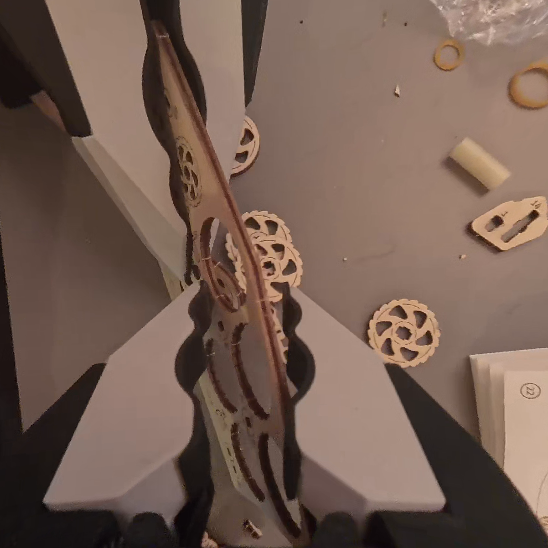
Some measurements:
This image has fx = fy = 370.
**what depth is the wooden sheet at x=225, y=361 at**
14.0 centimetres

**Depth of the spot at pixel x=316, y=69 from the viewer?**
19.9 centimetres

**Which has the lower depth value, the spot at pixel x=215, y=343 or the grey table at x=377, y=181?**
The spot at pixel x=215, y=343

